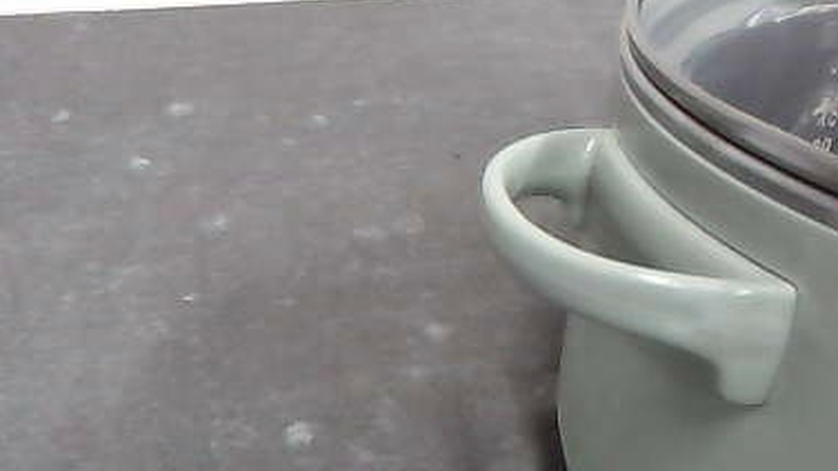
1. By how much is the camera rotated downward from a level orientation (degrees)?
29
